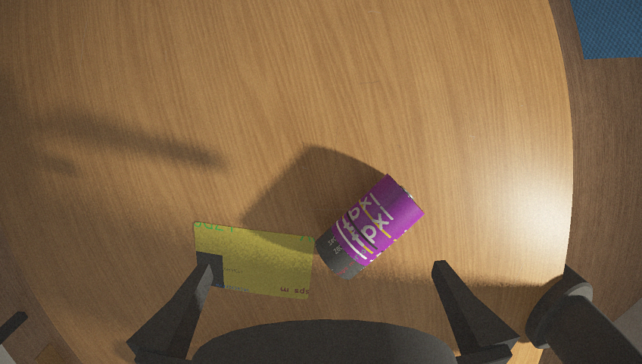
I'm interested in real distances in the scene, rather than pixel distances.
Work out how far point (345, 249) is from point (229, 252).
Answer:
8.8 centimeters
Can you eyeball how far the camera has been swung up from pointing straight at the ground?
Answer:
16 degrees
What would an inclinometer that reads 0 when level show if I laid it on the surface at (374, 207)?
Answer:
48 degrees
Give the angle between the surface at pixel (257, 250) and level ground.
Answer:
0 degrees
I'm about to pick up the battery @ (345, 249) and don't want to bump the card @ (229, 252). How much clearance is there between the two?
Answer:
0.6 centimeters
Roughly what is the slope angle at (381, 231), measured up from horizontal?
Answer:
3 degrees
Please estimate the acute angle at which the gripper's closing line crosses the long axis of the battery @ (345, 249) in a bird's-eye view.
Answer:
45 degrees
